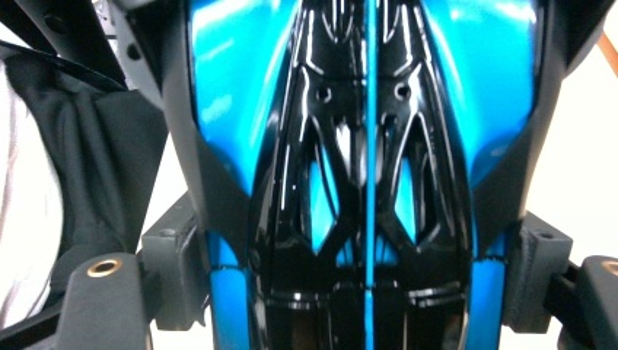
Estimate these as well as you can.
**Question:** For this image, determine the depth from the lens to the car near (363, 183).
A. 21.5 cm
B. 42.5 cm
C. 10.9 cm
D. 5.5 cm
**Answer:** D

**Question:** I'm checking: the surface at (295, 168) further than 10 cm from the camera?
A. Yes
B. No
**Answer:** B

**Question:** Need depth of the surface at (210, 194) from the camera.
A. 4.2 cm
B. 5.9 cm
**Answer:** B

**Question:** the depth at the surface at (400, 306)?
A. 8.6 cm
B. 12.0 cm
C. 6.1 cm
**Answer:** C

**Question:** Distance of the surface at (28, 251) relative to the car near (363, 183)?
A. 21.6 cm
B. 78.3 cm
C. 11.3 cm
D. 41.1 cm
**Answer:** A

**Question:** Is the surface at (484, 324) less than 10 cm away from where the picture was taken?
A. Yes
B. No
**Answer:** A

